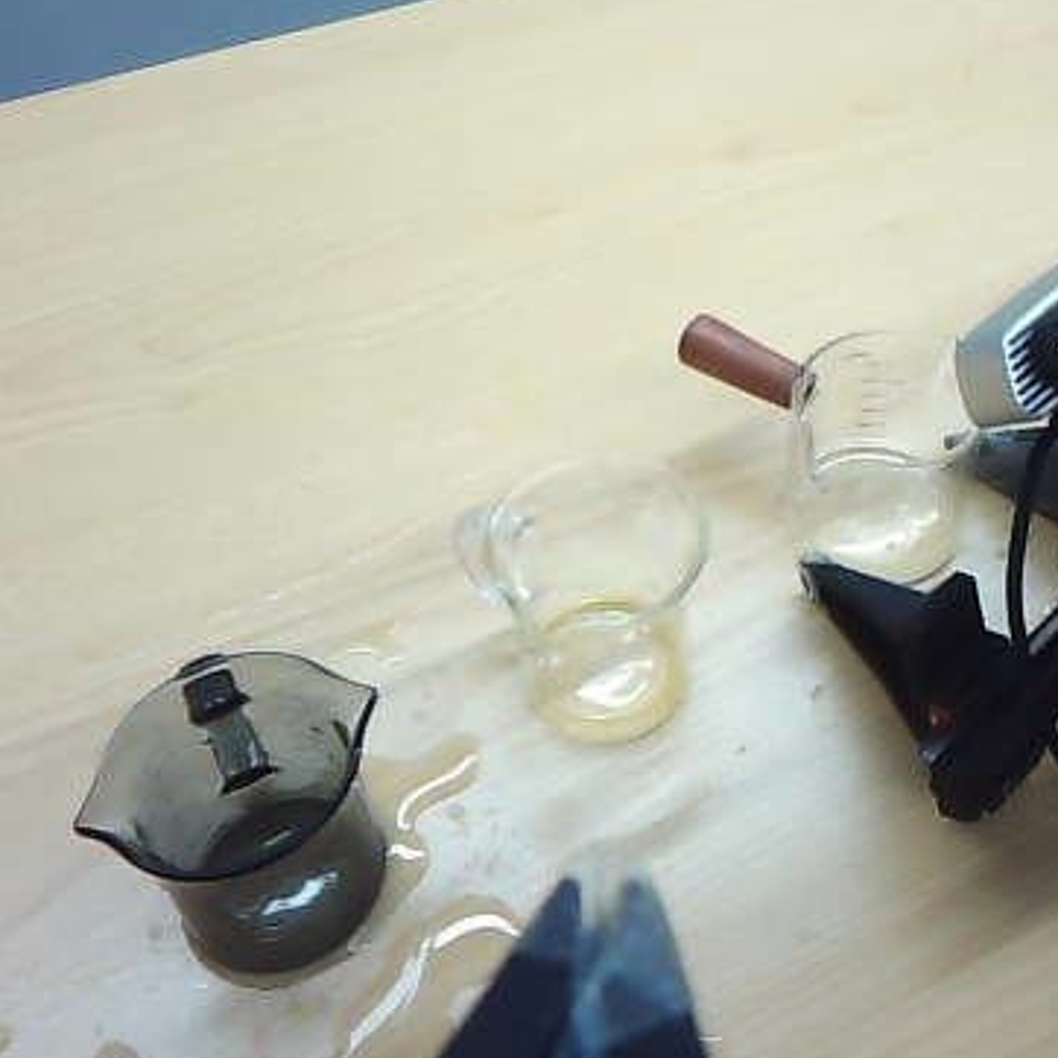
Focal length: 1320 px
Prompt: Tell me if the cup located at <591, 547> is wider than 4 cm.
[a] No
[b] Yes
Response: [b]

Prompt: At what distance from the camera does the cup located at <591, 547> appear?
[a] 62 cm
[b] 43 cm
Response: [b]

